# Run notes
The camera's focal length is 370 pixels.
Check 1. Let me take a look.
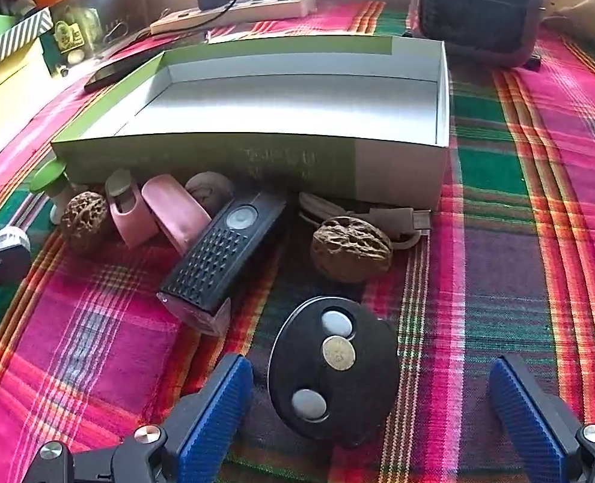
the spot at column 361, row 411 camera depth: 9.5 cm.
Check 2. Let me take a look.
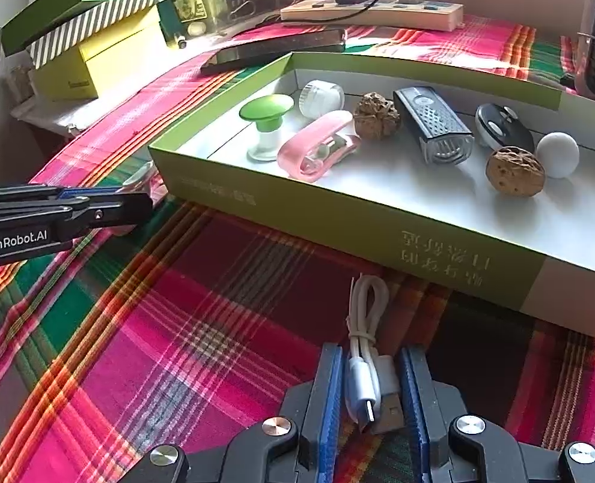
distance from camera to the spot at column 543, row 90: 17.7 cm.
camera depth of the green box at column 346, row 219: 14.3 cm.
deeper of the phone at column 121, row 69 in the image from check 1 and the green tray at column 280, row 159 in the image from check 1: The phone.
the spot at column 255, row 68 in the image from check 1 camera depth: 28.5 cm.
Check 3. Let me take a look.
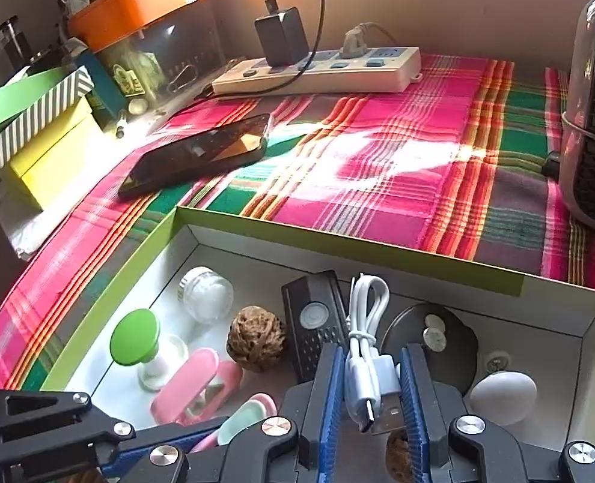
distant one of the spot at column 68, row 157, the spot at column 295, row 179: The spot at column 68, row 157.
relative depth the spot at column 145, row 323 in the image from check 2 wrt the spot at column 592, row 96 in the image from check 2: -3.8 cm.
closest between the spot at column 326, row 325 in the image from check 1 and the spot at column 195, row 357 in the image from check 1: The spot at column 326, row 325 in the image from check 1.
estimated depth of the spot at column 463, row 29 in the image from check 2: 37.8 cm.
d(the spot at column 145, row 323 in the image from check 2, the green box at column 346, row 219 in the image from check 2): 10.6 cm.
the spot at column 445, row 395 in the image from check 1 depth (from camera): 10.7 cm.
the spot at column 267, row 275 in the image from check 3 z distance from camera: 21.1 cm.
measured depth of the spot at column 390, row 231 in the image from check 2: 13.3 cm.
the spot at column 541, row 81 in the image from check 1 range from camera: 25.6 cm.
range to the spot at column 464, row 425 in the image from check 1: 9.9 cm.
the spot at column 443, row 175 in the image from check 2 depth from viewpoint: 18.5 cm.
